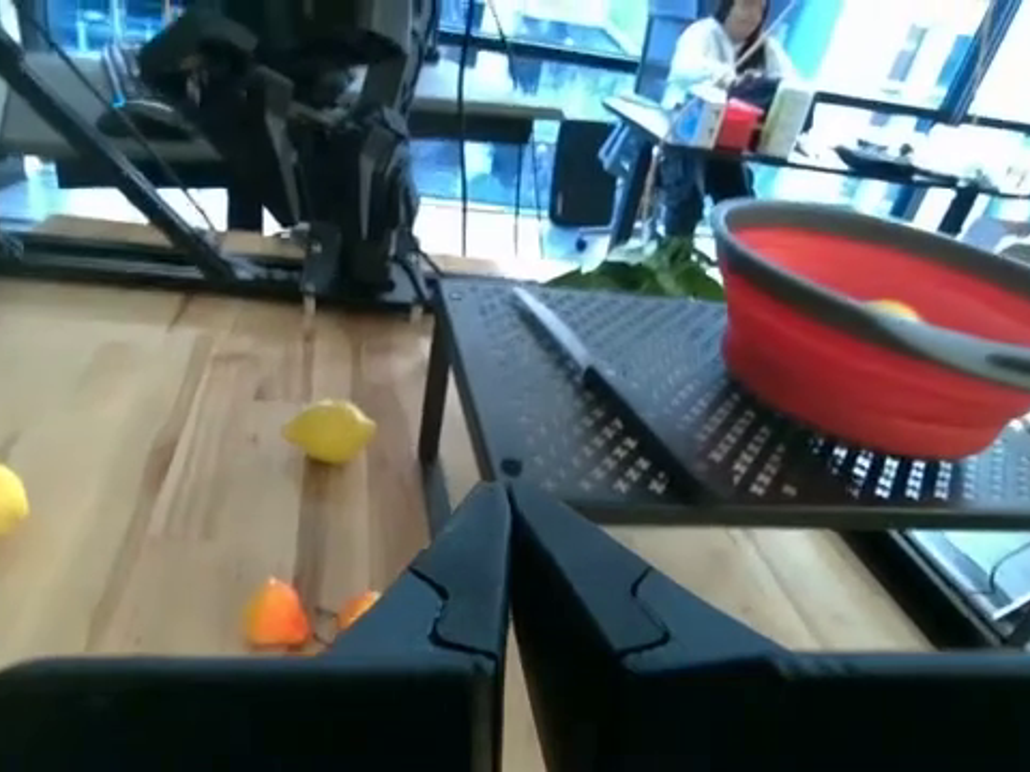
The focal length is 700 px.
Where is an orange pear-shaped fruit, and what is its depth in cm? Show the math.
Pixel: (275, 614)
Edge pixels: (245, 612), (303, 612)
Apparent size = 303 − 245 = 58 px
Real size ≈ 2.9 cm
Depth = focal length × real size / apparent size = 700 × 2.9 / 58 = 35.0 cm
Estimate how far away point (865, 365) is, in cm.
29.6
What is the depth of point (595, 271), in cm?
58.9
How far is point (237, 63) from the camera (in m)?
0.35
